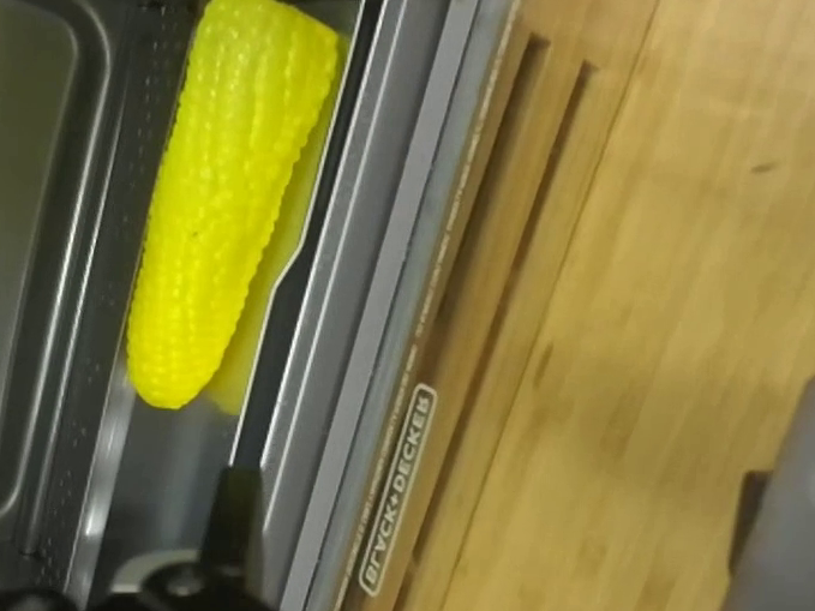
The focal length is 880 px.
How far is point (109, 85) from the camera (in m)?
0.46
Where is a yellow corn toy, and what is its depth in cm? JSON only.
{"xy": [262, 52], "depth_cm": 29.7}
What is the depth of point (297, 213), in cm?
30.9
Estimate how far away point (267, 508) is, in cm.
29.3
